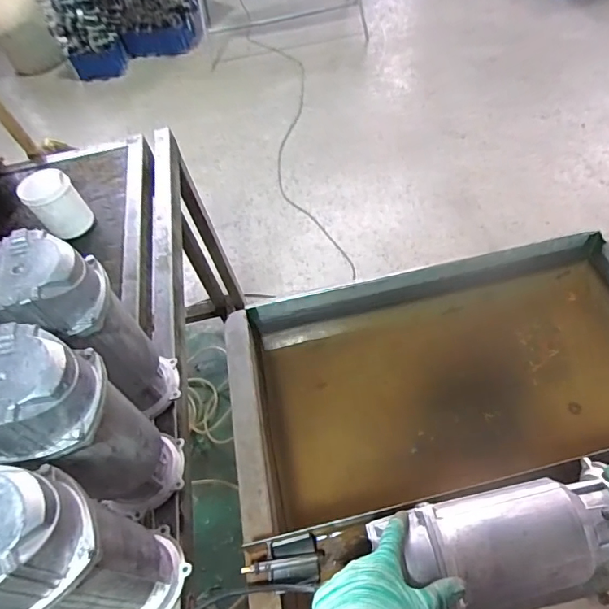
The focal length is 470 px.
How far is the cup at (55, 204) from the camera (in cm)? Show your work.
Edges: (33, 172), (78, 238)
Real size ≈ 16.2 cm
Apparent size = sqrt((78 - 33)^2 + (238 - 172)^2) = 80 px
Distance = focal length * real size / apparent size = 470 * 16.2 / 80 = 95.2 cm
